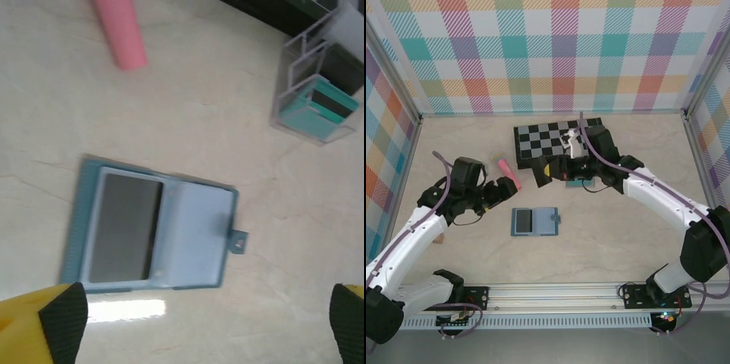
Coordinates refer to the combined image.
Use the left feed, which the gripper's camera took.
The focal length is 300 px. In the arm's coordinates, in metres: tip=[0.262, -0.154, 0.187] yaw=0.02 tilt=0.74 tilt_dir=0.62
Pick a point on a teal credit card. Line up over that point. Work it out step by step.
Teal credit card: pixel (317, 106)
Spot straight below the gripper: (73, 223)
Offset right in the image: about 0.249 m
Offset up in the image: about 0.107 m
Image right, in the arm's axes = (cos(yaw), sin(yaw)) = (cos(0.02), sin(0.02)) = (1.000, 0.020)
Image up, in the arm's axes = (-sin(yaw), cos(yaw)) = (-0.020, 1.000)
Move = offset right * image right + offset up * image up = 0.249 * (1.000, 0.020) + 0.107 * (-0.020, 1.000) = (0.247, 0.112) m
Target = tip + move = (0.262, -0.154) + (0.247, 0.112) = (0.509, -0.042) m
Length of the move = sqrt(0.247^2 + 0.112^2) = 0.271 m
Lined up before the move (within 0.02 m)? 0.271 >= 0.02, so no
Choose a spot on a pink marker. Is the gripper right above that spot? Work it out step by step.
Pink marker: pixel (120, 34)
Spot straight below the gripper: (73, 223)
Offset right in the image: about 0.033 m
Offset up in the image: about 0.138 m
Image right, in the arm's axes = (cos(yaw), sin(yaw)) = (cos(0.02), sin(0.02)) = (1.000, 0.020)
Image up, in the arm's axes = (-sin(yaw), cos(yaw)) = (-0.020, 1.000)
Move = offset right * image right + offset up * image up = 0.033 * (1.000, 0.020) + 0.138 * (-0.020, 1.000) = (0.030, 0.139) m
Target = tip + move = (0.262, -0.154) + (0.030, 0.139) = (0.292, -0.015) m
Length of the move = sqrt(0.030^2 + 0.139^2) = 0.142 m
Lined up (within 0.02 m)? 0.142 >= 0.02, so no
